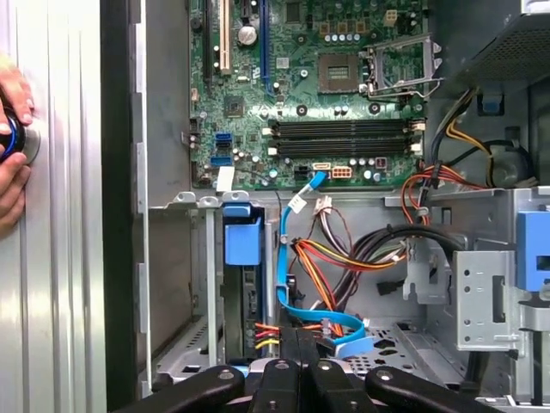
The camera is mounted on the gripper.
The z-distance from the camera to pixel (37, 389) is 16in.
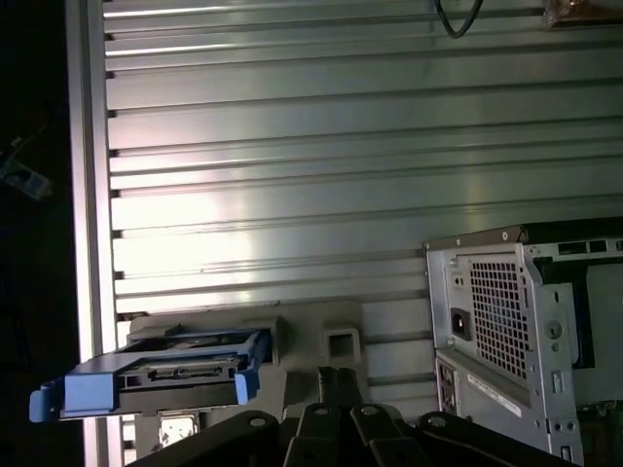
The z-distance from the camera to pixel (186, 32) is 15in.
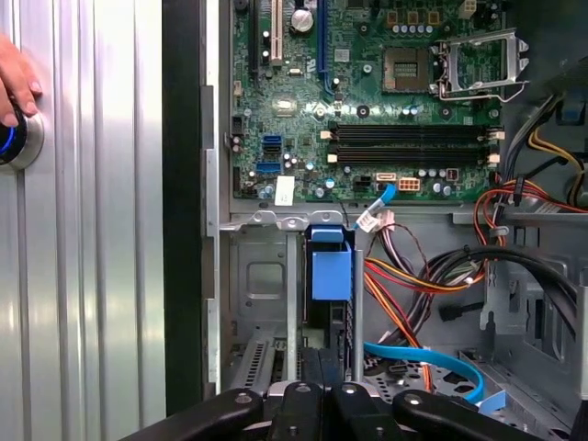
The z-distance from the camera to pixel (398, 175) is 13in.
